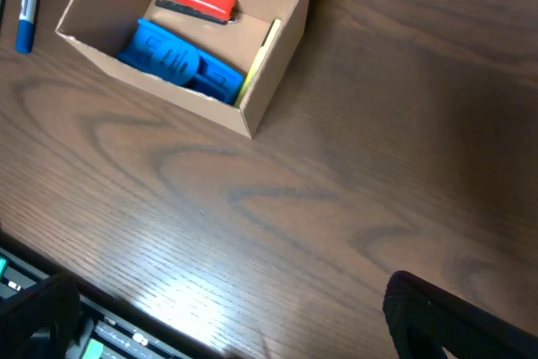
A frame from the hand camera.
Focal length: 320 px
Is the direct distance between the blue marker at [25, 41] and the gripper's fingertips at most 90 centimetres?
Yes

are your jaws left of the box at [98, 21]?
No

